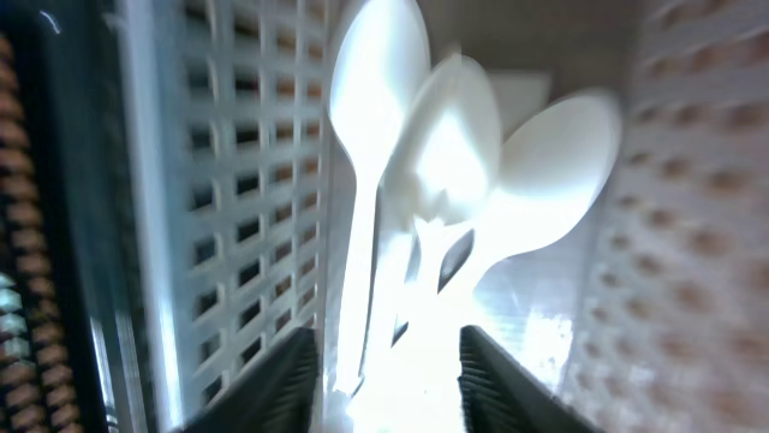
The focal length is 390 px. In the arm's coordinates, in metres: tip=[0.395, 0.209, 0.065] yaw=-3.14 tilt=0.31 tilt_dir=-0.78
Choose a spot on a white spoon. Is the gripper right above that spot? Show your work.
White spoon: pixel (382, 60)
Where the gripper would land: (418, 268)
Gap right in the picture: about -0.013 m
Gap up in the picture: about 0.079 m
Picture right, in the arm's axes = (cos(yaw), sin(yaw)) = (cos(-3.14), sin(-3.14)) = (-1.000, -0.002)
Picture up, in the arm's axes = (-sin(yaw), cos(yaw)) = (0.002, -1.000)
Move = gap right * picture right + gap up * picture up = -0.013 * (-1.000, -0.002) + 0.079 * (0.002, -1.000) = (0.013, -0.079) m
New position = tip + move = (0.395, 0.209) + (0.013, -0.079) = (0.408, 0.130) m
Length of the move = sqrt(0.013^2 + (-0.079)^2) = 0.080 m
Lined up (within 0.02 m)? 0.080 >= 0.02, so no
